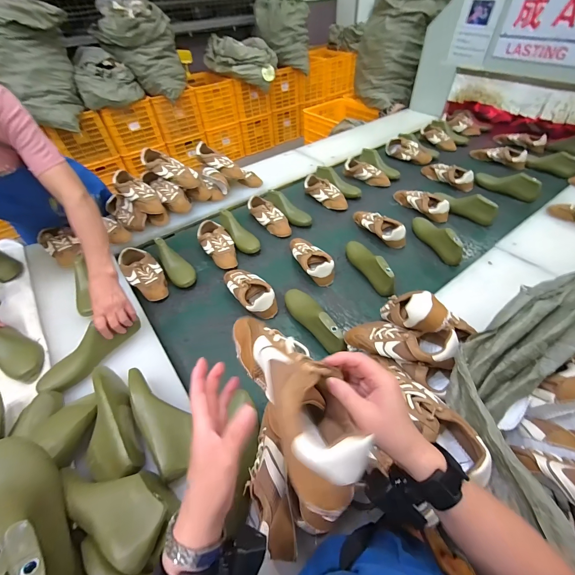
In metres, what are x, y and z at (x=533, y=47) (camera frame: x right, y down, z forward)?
(1.149, -1.115, 1.302)

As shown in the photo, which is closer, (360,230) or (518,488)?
(518,488)

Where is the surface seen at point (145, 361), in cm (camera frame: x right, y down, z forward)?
(-34.1, 18.0, 68.9)

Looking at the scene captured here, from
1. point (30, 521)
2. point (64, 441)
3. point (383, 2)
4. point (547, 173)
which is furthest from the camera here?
point (383, 2)

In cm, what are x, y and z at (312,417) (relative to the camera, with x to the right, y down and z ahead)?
(3.1, 15.8, 33.9)

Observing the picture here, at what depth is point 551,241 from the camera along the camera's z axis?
930mm

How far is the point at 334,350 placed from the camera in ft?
2.28

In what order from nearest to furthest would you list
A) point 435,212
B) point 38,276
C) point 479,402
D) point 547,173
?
point 479,402
point 38,276
point 435,212
point 547,173

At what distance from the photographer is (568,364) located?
54.0 centimetres

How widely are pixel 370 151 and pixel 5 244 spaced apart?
1561 millimetres

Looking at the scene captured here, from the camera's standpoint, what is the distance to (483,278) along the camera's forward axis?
83.0 centimetres

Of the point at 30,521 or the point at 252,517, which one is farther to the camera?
the point at 252,517

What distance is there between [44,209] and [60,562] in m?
1.01

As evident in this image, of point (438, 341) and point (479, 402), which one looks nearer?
point (479, 402)

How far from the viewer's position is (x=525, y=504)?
386 mm

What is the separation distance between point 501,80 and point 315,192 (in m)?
1.22

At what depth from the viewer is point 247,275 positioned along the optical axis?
898 mm

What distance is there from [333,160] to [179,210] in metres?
0.79

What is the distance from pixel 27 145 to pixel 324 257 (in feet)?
2.65

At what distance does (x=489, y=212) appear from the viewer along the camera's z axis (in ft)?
3.38

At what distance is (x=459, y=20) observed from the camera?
1.49m

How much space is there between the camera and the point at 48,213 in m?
1.00

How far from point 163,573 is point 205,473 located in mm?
83
